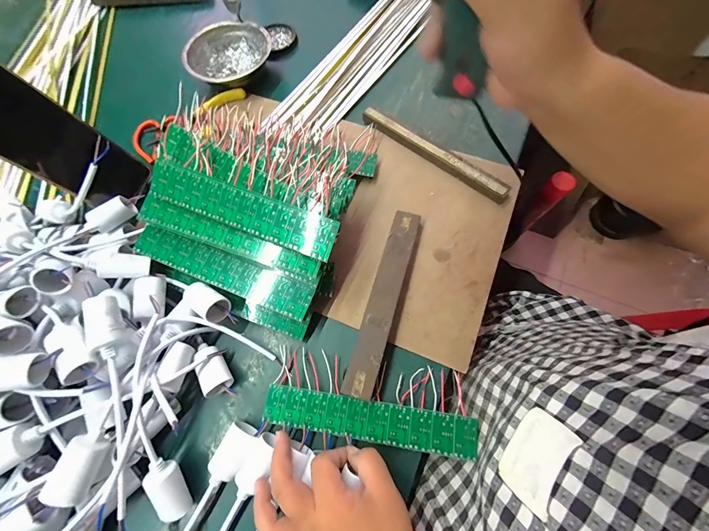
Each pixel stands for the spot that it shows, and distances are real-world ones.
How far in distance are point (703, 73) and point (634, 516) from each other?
3.000ft

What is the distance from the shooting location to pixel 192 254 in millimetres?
322

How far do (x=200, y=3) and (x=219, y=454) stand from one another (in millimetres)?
712

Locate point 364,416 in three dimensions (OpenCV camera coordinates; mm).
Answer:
(10, 146, 290)

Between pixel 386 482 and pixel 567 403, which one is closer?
pixel 567 403

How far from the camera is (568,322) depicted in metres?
0.366

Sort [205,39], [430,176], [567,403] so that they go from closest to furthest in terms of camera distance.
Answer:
[567,403], [430,176], [205,39]

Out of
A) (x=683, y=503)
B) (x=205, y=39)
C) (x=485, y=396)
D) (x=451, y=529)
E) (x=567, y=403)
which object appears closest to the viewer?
(x=683, y=503)

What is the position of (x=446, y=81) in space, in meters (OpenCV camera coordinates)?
(0.070, -0.140, 0.230)

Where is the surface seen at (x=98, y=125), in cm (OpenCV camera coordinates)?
(-38.8, -21.3, 45.8)

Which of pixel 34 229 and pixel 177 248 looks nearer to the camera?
pixel 177 248

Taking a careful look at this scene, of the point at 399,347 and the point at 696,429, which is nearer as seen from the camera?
the point at 696,429

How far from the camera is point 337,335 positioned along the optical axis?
0.332 metres

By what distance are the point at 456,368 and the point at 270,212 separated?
24.1cm

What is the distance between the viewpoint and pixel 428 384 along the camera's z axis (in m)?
0.307

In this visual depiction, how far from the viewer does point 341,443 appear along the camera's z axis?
291 mm

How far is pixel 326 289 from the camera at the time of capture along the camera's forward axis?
332mm

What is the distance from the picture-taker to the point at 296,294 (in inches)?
12.17

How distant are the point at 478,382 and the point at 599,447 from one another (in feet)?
0.441

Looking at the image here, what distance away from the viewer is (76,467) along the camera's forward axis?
0.772 ft

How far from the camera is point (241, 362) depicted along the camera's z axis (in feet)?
1.077

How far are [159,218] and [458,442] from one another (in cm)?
36.6

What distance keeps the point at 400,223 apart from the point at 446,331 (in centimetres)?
13.0
